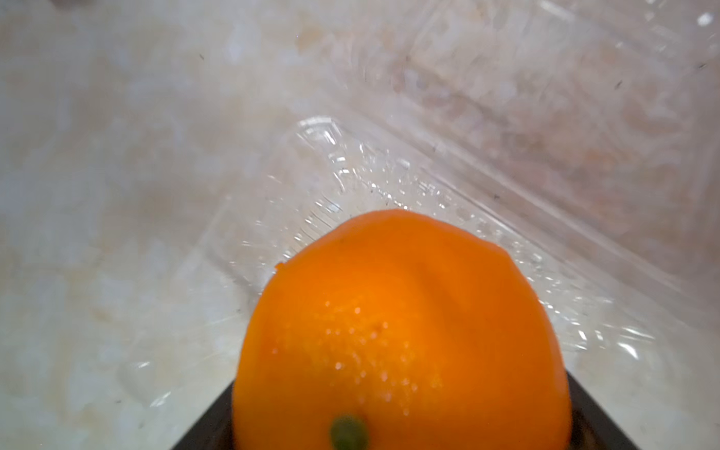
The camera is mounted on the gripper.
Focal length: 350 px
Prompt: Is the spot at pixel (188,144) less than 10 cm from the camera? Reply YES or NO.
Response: NO

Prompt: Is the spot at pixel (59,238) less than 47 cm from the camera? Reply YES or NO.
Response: YES

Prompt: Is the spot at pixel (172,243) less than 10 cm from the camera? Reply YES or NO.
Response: NO

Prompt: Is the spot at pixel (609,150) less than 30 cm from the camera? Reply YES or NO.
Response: YES

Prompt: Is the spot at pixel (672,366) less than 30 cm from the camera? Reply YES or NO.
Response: YES

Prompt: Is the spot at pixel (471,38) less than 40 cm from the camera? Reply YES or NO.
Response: YES

